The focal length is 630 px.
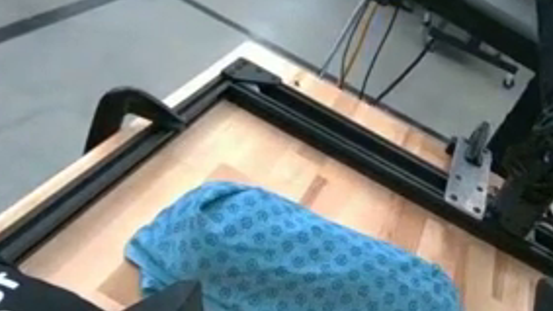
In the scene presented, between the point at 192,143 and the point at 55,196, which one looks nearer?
the point at 55,196

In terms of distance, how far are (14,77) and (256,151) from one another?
5.721 feet

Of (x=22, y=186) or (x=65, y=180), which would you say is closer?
(x=65, y=180)

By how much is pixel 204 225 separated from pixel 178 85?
2119mm

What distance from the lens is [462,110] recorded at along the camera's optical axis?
3.30 metres

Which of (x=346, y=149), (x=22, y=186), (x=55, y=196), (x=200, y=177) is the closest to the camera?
(x=55, y=196)

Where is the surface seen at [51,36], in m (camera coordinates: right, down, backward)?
(-0.847, -0.448, -2.487)

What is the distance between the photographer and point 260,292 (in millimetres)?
468

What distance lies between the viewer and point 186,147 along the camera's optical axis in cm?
64.7

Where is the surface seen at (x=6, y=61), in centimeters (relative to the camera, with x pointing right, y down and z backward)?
(-91.9, -31.8, -225.0)

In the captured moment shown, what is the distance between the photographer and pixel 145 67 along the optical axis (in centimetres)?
253.8

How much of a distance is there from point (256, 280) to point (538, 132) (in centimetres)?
36.5

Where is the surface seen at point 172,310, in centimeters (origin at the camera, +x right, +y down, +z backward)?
(-1.5, 2.2, -9.0)

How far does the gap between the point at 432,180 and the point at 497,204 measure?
0.08m

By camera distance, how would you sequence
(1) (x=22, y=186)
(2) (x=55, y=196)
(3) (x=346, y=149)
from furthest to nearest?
(1) (x=22, y=186) → (3) (x=346, y=149) → (2) (x=55, y=196)

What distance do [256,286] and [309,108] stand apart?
1.161 feet

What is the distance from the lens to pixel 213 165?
640 mm

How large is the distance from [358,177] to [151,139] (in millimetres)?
243

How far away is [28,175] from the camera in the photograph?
1831 mm

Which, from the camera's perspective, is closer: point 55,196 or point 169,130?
point 55,196

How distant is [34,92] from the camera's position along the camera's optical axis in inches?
84.89

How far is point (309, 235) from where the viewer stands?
18.92 inches

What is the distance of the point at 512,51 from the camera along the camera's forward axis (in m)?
1.04
